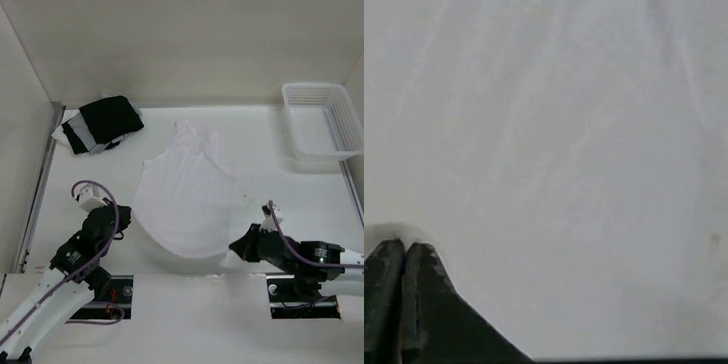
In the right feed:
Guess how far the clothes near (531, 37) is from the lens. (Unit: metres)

0.378 metres.

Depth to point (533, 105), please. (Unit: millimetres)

373 millimetres.

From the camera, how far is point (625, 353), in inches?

16.3 inches.

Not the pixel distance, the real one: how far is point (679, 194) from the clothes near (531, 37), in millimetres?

172 millimetres.

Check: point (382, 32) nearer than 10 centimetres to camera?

No.

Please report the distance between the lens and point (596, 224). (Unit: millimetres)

405 millimetres.

